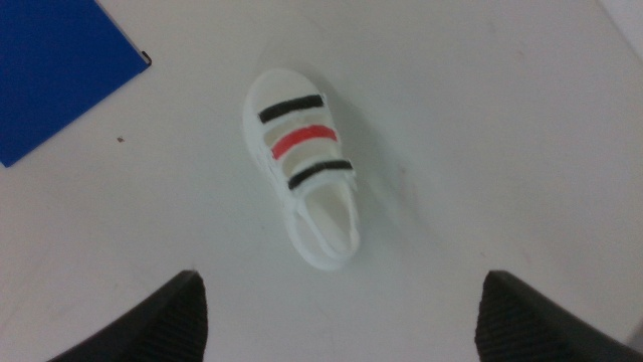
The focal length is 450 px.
if the hand moves 200 millimetres straight ahead, does it still fall short of the sandal
Return a boolean.

False

Am I to the right of the sandal, meaning I should slide left? Return a boolean.

True

